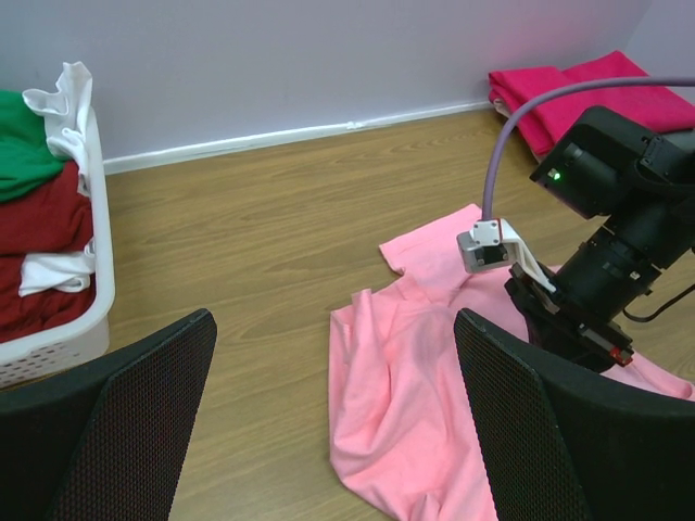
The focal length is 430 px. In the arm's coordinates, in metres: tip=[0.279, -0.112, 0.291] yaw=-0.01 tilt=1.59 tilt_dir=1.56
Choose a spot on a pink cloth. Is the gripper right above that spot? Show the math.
Pink cloth: pixel (404, 440)
Where the gripper would land: (320, 500)
Offset right in the image ≈ 0.074 m
Offset up in the image ≈ 0.049 m
Image right, in the arm's axes = (cos(yaw), sin(yaw)) = (cos(-0.01), sin(-0.01)) = (1.000, -0.010)
Image up, in the arm's axes = (-sin(yaw), cos(yaw)) = (0.010, 1.000)
Move = offset right * image right + offset up * image up = 0.074 * (1.000, -0.010) + 0.049 * (0.010, 1.000) = (0.074, 0.048) m
Target = tip + move = (0.279, -0.112) + (0.074, 0.048) = (0.353, -0.064) m
Length of the move = sqrt(0.074^2 + 0.048^2) = 0.088 m
Lined up (within 0.02 m)? 0.088 >= 0.02, so no
